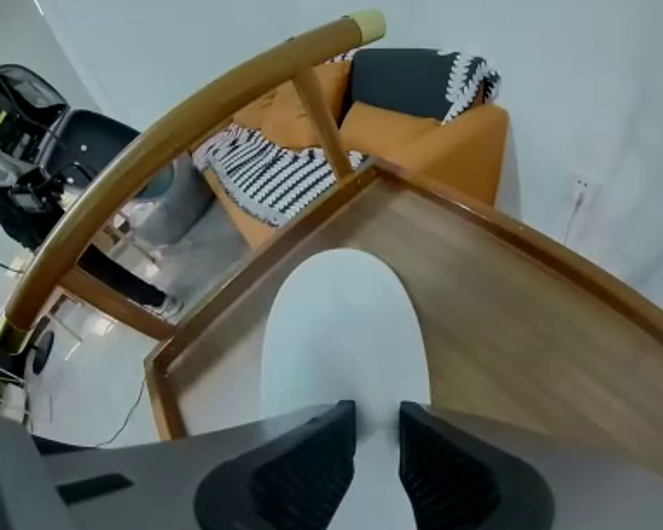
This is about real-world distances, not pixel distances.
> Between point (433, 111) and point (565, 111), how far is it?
Point (433, 111) lies at a distance from point (565, 111) of about 0.328 m.
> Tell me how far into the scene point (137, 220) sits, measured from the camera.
Point (137, 220) sits 1.552 m from the camera.
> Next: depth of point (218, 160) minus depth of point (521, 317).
From the viewpoint, point (218, 160) is farther than point (521, 317) by approximately 1.108 m.
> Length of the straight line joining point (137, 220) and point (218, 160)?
Point (218, 160) lies at a distance from point (137, 220) of about 0.802 m.
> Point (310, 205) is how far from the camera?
Measured from the camera, point (310, 205) is 0.241 m away.
